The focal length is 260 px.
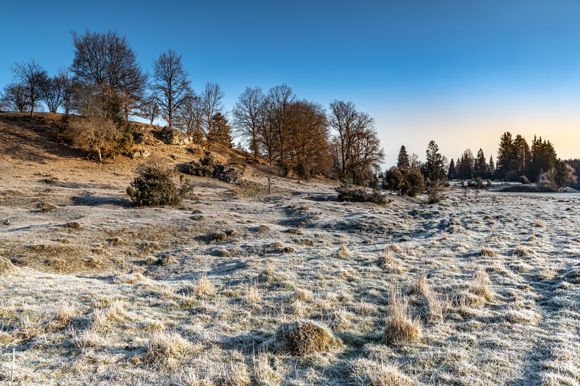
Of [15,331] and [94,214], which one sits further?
[94,214]

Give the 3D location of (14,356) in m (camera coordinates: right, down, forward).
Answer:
(-2.82, 1.68, 2.63)

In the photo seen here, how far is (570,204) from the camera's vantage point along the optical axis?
74.3 ft

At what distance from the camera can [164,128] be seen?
37906 mm

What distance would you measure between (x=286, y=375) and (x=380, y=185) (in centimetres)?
5275

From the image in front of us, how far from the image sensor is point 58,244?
8.41 m

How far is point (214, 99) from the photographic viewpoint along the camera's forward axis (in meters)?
47.5

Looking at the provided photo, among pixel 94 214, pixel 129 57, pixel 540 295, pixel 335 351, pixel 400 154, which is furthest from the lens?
pixel 400 154

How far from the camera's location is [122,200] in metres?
16.3

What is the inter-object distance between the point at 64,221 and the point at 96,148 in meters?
18.8

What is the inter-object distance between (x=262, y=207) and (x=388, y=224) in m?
8.40

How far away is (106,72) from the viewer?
35.5 metres

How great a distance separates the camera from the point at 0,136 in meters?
27.0

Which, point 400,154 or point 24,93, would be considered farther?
point 400,154

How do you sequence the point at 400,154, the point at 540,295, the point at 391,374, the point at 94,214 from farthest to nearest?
the point at 400,154
the point at 94,214
the point at 540,295
the point at 391,374

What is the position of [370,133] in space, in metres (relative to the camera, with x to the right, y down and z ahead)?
(13.21, -9.90, 42.38)

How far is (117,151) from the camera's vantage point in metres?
28.5

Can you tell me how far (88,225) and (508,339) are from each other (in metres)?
13.3

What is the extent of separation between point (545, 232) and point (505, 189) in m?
42.8

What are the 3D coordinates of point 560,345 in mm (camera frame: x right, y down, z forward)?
(3449, 1945, 3277)

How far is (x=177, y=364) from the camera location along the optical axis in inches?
120

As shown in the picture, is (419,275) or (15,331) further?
(419,275)

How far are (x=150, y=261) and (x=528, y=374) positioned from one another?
30.4 ft
